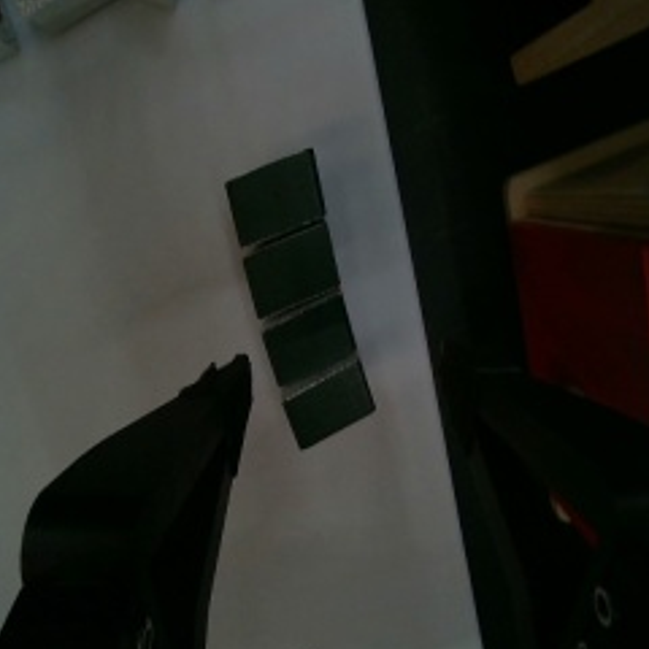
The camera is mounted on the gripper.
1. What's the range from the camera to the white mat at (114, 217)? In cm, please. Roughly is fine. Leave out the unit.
21
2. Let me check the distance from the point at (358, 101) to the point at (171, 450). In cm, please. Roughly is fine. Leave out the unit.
16
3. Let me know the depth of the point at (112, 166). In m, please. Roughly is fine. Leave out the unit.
0.21
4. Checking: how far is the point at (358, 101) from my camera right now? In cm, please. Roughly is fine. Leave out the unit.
21
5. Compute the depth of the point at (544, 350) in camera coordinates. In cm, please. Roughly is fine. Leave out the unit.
20
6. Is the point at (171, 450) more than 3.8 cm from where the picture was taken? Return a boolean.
true
